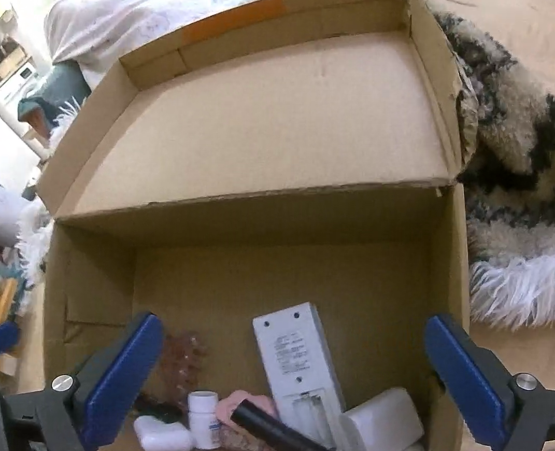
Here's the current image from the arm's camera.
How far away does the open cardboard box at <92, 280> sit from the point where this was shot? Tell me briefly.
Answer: Roughly 9.8in.
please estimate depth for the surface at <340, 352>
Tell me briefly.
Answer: 8.3in from the camera.
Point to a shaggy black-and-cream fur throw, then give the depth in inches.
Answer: <532, 177>, 7.1in
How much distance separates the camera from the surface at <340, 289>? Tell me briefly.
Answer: Somewhere near 8.8in.
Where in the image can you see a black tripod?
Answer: I can't spot any black tripod.
